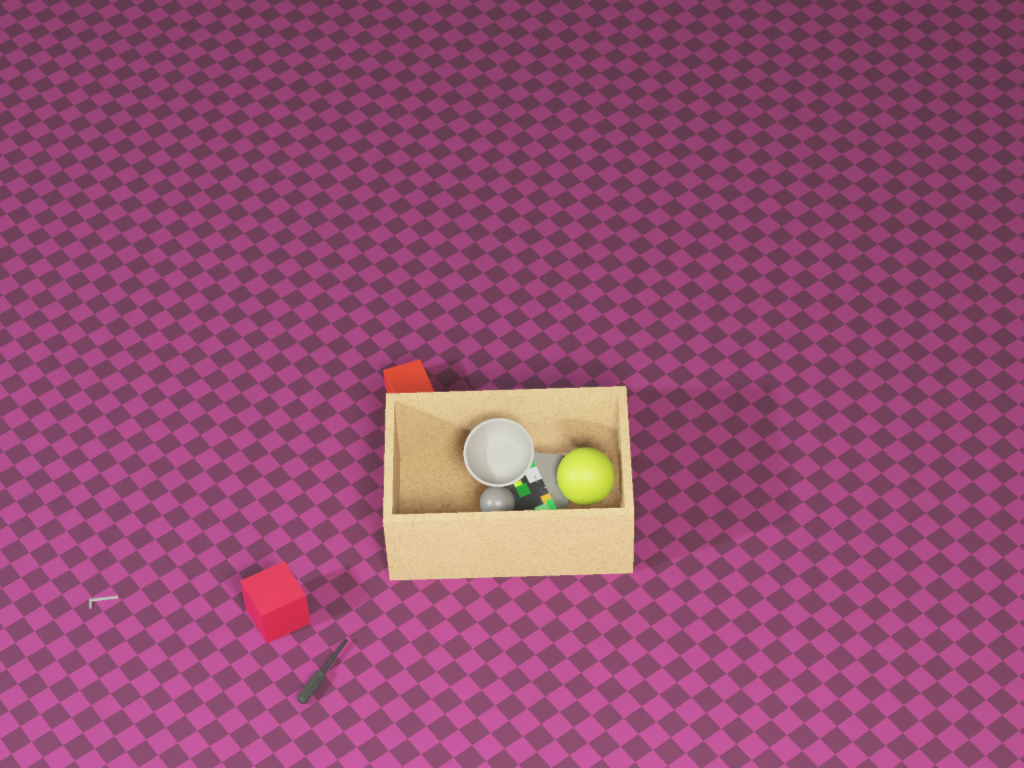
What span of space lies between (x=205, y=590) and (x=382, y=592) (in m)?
0.22

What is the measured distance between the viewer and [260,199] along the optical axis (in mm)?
3327

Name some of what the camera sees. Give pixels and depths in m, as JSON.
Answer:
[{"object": "ball", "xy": [497, 500], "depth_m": 2.855}, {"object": "bowl", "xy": [498, 452], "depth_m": 2.901}]

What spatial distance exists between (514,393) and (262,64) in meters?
0.85

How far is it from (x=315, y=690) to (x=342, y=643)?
0.235ft

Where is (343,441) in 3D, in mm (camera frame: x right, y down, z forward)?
(-218, 74, 3039)

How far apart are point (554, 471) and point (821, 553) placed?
0.35m

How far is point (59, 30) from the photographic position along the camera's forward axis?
3572 mm

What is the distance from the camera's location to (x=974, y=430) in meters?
3.02

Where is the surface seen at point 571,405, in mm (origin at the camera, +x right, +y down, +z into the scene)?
(75, 27, 2939)

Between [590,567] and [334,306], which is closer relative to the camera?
[590,567]

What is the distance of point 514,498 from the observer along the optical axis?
9.505 ft

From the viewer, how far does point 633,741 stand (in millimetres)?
2737

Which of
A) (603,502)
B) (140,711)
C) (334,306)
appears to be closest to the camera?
(140,711)

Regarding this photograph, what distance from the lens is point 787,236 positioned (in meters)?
3.25

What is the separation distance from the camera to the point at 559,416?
2.96 metres

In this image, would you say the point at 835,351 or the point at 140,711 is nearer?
the point at 140,711

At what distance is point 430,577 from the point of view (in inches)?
113.84
